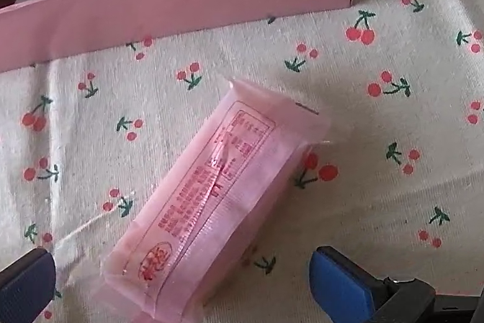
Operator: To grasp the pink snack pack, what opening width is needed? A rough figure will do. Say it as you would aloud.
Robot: Four centimetres
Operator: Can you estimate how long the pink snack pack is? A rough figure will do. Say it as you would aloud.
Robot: Ten centimetres
